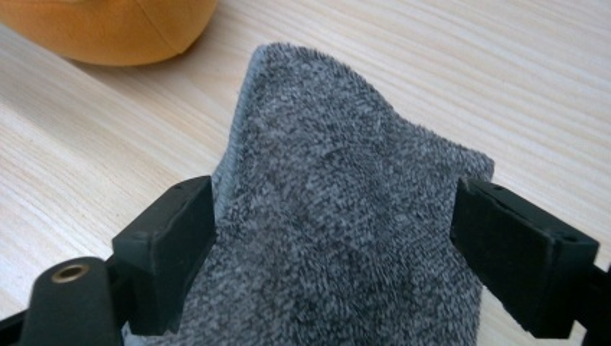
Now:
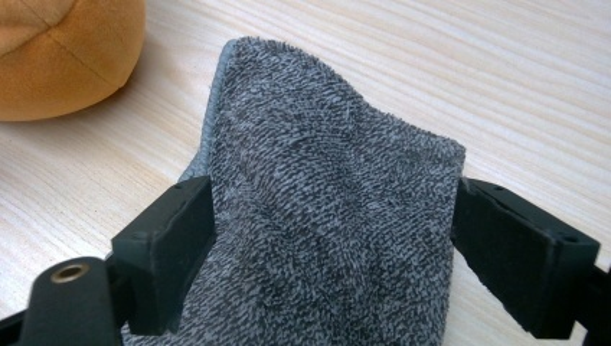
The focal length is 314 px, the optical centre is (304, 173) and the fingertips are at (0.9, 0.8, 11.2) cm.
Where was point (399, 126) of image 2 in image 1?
[431, 138]
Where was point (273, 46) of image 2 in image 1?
[304, 53]
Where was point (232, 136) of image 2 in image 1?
[261, 143]
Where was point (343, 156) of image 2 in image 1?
[374, 167]
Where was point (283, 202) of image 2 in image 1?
[316, 214]
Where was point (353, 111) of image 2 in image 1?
[384, 122]
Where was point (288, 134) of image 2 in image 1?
[321, 145]
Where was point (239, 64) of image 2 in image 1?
[270, 70]
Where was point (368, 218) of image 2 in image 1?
[397, 231]
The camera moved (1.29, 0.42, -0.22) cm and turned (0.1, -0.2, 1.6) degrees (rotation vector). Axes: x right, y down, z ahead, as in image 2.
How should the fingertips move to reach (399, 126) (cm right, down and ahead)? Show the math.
Same point in image 1: (431, 138)
Lens distortion: small
Without the rotation = (431, 138) rotated by (-0.1, 0.2, -1.6) degrees = (431, 135)
Shift in x = 431 - 399 = 32 px
Pixels from centre = 431 - 304 = 127 px
Depth = (focal length * move right - pixels from centre * move ahead) / shift = (314 * 1.29 - 127 * (-0.22)) / 32 = (405.06 - (-27.94)) / 32 = 433 / 32 = 13.5 cm
Right of the camera = (x - centre x) * depth / focal length = (399 - 304) * 13.5 / 314 = 4.1 cm
Down from the camera = (y - centre y) * depth / focal length = (126 - 173) * 13.5 / 314 = -2.0 cm
From the fingertips = (right, down, depth) - fingertips = (4.1, -2.0, 13.5) - (0.9, 0.8, 11.2) = (3.2, -2.8, 2.3) cm
Would the fingertips close on that exact spot? no
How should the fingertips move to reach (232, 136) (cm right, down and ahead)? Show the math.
Same point in image 1: (261, 143)
Lens distortion: small
Without the rotation = (261, 143) rotated by (-0.1, 0.2, -1.6) degrees = (261, 145)
Shift in x = 261 - 232 = 29 px
Pixels from centre = 261 - 304 = -43 px
Depth = (focal length * move right - pixels from centre * move ahead) / shift = (314 * 1.29 - (-43) * (-0.22)) / 29 = (405.06 - 9.46) / 29 = 395.6 / 29 = 13.6 cm
Right of the camera = (x - centre x) * depth / focal length = (232 - 304) * 13.6 / 314 = -3.1 cm
Down from the camera = (y - centre y) * depth / focal length = (136 - 173) * 13.6 / 314 = -1.6 cm
From the fingertips = (right, down, depth) - fingertips = (-3.1, -1.6, 13.6) - (0.9, 0.8, 11.2) = (-4.0, -2.4, 2.4) cm
Would the fingertips close on that exact spot? no
